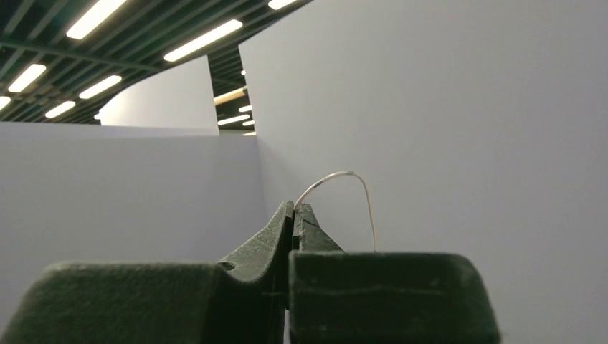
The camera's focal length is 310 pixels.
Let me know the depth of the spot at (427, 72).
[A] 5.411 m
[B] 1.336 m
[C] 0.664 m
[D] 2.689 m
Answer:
[C] 0.664 m
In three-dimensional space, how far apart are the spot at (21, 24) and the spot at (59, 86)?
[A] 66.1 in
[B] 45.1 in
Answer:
[A] 66.1 in
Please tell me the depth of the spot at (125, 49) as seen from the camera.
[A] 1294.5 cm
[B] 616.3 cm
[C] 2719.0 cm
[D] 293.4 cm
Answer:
[D] 293.4 cm
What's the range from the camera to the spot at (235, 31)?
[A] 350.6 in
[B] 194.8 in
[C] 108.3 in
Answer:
[C] 108.3 in
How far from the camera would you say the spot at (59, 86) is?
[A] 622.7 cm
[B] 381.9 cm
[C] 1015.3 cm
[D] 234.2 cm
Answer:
[B] 381.9 cm
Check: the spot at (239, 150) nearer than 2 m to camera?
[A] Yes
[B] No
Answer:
[A] Yes
